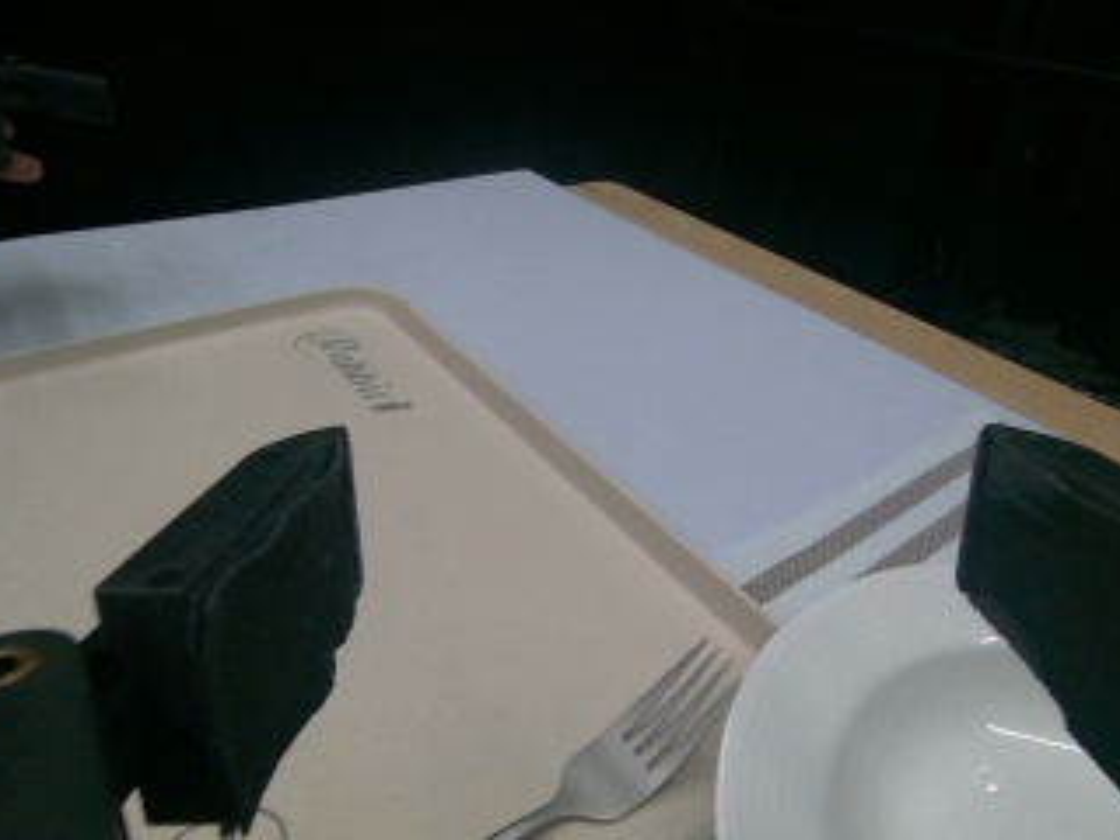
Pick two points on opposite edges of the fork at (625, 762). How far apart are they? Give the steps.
Real span ≈ 2.3 cm
Endpoints: (600, 735), (652, 792)
Span in the image = √((652 - 600)² + (792 - 735)²) = 77 px
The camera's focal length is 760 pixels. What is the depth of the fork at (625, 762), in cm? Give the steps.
Depth = focal length × real span / span in the image = 760 × 2.3 / 77 = 22.7 cm
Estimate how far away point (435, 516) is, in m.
0.32
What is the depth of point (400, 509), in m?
0.32
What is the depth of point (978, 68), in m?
1.16
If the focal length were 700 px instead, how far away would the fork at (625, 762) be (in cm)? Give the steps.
Depth = focal length × real span / span in the image = 700 × 2.3 / 77 = 20.9 cm
